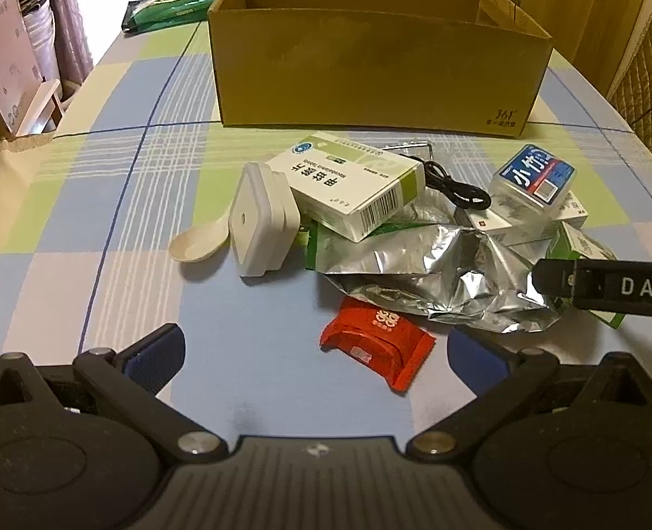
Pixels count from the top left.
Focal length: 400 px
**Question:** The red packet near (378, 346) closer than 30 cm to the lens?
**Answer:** Yes.

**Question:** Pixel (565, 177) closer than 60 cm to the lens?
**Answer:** Yes.

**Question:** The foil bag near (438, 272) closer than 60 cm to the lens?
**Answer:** Yes.

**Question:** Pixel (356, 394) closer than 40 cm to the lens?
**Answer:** Yes.

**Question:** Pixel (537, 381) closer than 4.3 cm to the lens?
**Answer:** No.

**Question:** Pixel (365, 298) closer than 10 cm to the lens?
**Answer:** No.

